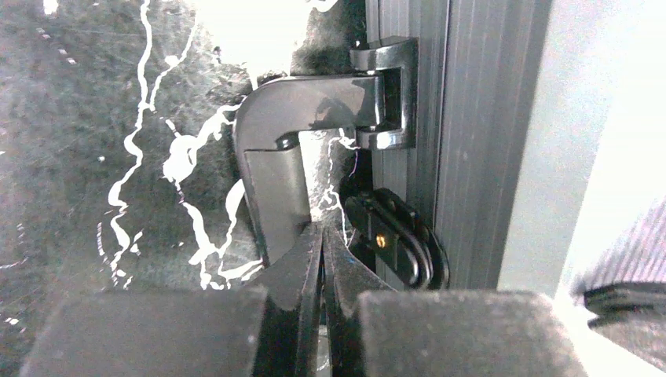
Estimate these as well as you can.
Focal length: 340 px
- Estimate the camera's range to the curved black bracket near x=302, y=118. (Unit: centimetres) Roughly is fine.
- 12 centimetres
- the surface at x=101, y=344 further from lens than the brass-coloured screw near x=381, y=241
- no
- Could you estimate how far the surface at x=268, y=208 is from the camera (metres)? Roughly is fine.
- 0.14 metres
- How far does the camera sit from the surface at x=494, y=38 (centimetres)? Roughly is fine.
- 8 centimetres
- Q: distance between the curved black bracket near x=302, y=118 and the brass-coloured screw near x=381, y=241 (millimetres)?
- 63 millimetres
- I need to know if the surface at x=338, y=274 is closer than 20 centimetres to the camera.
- yes
